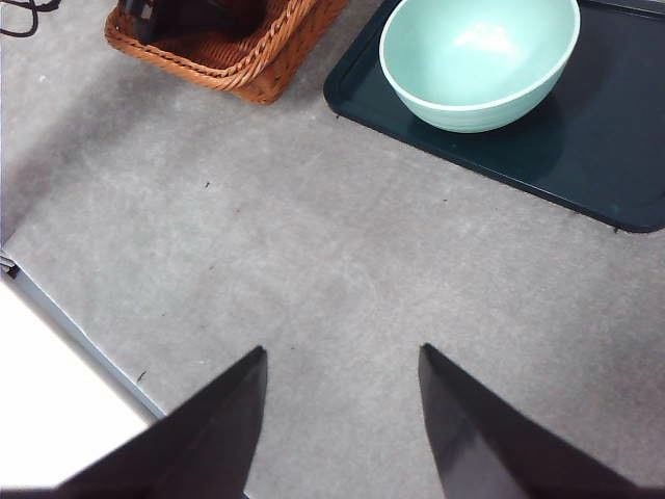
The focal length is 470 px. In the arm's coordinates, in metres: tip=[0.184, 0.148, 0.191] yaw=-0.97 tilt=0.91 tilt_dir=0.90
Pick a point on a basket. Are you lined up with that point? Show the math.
Basket: pixel (255, 67)
Where the gripper would land if lowered vertically: (444, 432)
Gap right in the picture ≈ -0.102 m
Gap up in the picture ≈ 0.243 m
Picture right, in the arm's axes = (cos(yaw), sin(yaw)) = (cos(-0.97), sin(-0.97)) = (0.565, -0.825)
Picture up, in the arm's axes = (-sin(yaw), cos(yaw)) = (0.825, 0.565)
Move = gap right * picture right + gap up * picture up = -0.102 * (0.565, -0.825) + 0.243 * (0.825, 0.565) = (0.143, 0.221) m
Goal = tip + move = (0.184, 0.148) + (0.143, 0.221) = (0.327, 0.369) m
Length of the move = sqrt(0.143^2 + 0.221^2) = 0.263 m
Lined up (within 0.02 m)? 0.263 >= 0.02, so no
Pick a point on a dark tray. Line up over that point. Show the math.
Dark tray: pixel (587, 151)
Where the gripper would land if lowered vertically: (444, 432)
Gap right in the picture ≈ 0.107 m
Gap up in the picture ≈ 0.165 m
Picture right, in the arm's axes = (cos(yaw), sin(yaw)) = (cos(-0.97), sin(-0.97)) = (0.565, -0.825)
Picture up, in the arm's axes = (-sin(yaw), cos(yaw)) = (0.825, 0.565)
Move = gap right * picture right + gap up * picture up = 0.107 * (0.565, -0.825) + 0.165 * (0.825, 0.565) = (0.197, 0.005) m
Goal = tip + move = (0.184, 0.148) + (0.197, 0.005) = (0.381, 0.153) m
Length of the move = sqrt(0.197^2 + 0.005^2) = 0.197 m
Lined up before moving (within 0.02 m)? 0.197 >= 0.02, so no
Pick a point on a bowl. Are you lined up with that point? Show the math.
Bowl: pixel (470, 64)
Where the gripper would land if lowered vertically: (444, 432)
Gap right in the picture ≈ 0.045 m
Gap up in the picture ≈ 0.252 m
Picture right, in the arm's axes = (cos(yaw), sin(yaw)) = (cos(-0.97), sin(-0.97)) = (0.565, -0.825)
Picture up, in the arm's axes = (-sin(yaw), cos(yaw)) = (0.825, 0.565)
Move = gap right * picture right + gap up * picture up = 0.045 * (0.565, -0.825) + 0.252 * (0.825, 0.565) = (0.233, 0.105) m
Goal = tip + move = (0.184, 0.148) + (0.233, 0.105) = (0.417, 0.253) m
Length of the move = sqrt(0.233^2 + 0.105^2) = 0.256 m
Lined up (within 0.02 m)? 0.256 >= 0.02, so no
